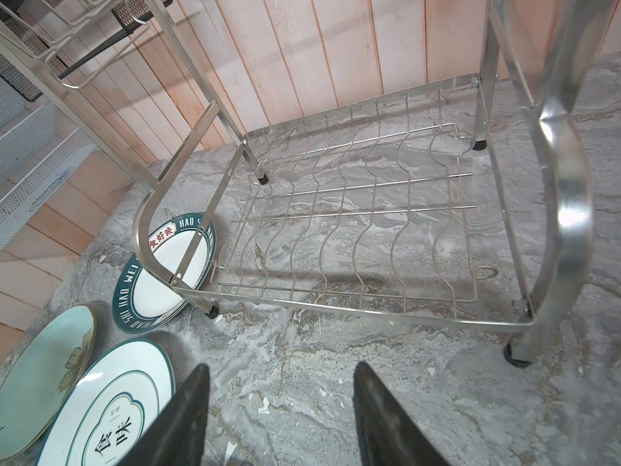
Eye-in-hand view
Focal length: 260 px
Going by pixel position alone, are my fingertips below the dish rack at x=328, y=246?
Yes.
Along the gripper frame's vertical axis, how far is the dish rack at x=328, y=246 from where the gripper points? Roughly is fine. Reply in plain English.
Shift 8 centimeters down.
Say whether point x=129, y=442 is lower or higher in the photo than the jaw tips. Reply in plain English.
In the photo, point x=129, y=442 appears lower than the jaw tips.
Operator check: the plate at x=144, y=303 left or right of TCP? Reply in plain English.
left
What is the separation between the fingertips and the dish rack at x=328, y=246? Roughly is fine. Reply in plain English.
25 centimeters, roughly.
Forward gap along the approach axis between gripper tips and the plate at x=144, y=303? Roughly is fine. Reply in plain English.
26 centimeters along the approach axis.
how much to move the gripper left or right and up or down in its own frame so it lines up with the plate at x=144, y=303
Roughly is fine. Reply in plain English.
The gripper should go 23 centimeters left and 20 centimeters down.
